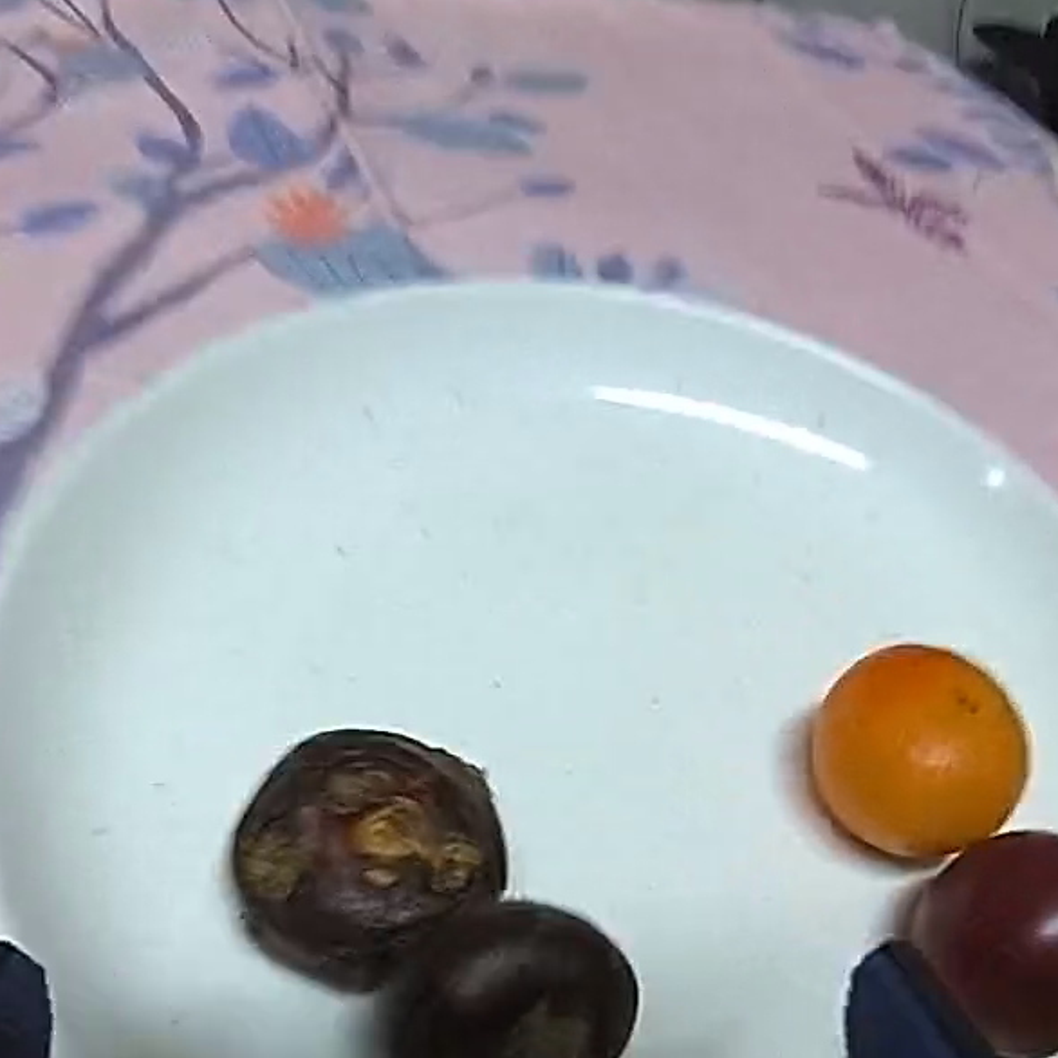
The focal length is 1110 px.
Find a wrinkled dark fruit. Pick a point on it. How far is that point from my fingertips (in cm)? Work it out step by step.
Where the fingertips would meet: at (443, 953), depth ≈ 13.1 cm
Wrinkled dark fruit: at (365, 831), depth ≈ 16.8 cm
Ahead = object depth - fingertip depth = 16.8 - 13.1 = 3.7 cm
Right of the fingertips ≈ -1.2 cm
Down from the fingertips ≈ -0.9 cm
Straight-line distance = sqrt(ahead^2 + right^2 + down^2) = sqrt(3.7^2 + (-1.2)^2 + (-0.9)^2) = 4.0 cm
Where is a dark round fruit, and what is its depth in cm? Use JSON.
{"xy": [506, 1019], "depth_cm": 15.0}
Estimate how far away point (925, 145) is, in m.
0.46
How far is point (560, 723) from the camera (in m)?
0.22
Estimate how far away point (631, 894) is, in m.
0.20
